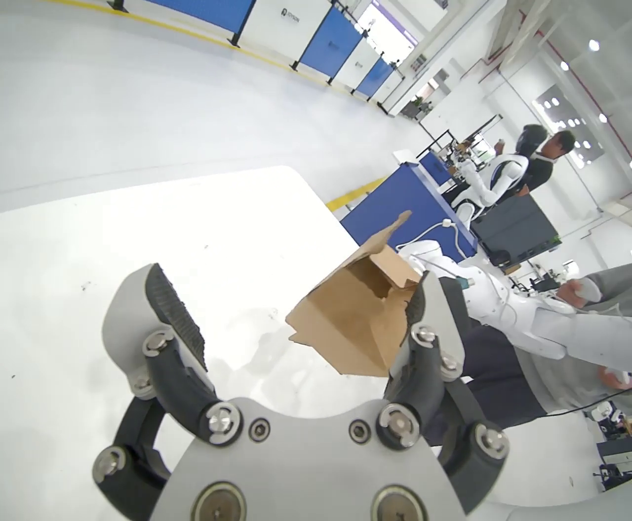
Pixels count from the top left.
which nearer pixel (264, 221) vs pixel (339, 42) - Pixel (264, 221).
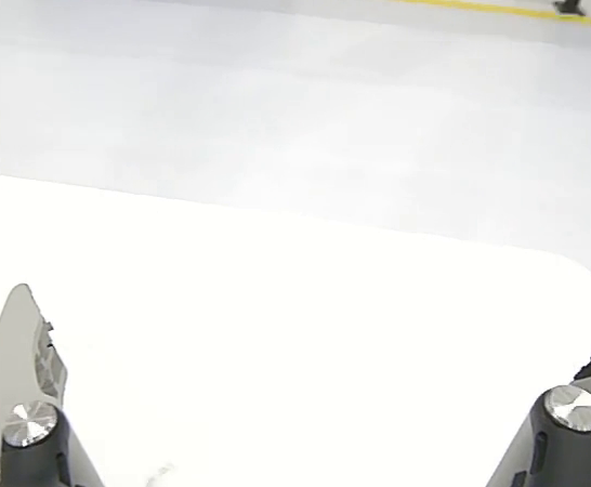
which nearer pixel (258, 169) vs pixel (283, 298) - Pixel (283, 298).
